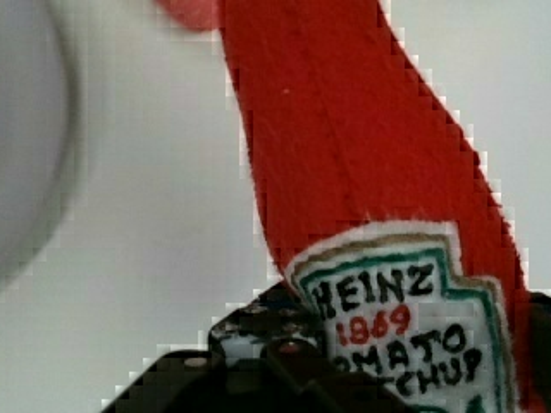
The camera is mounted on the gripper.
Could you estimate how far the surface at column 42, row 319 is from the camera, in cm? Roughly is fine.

It's 28cm away.

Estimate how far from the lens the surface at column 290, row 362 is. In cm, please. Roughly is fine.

Its depth is about 10cm.

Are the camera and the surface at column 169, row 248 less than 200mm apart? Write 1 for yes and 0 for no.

0

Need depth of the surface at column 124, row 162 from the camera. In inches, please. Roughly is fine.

Around 11in.

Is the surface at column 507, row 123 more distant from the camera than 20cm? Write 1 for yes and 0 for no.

1

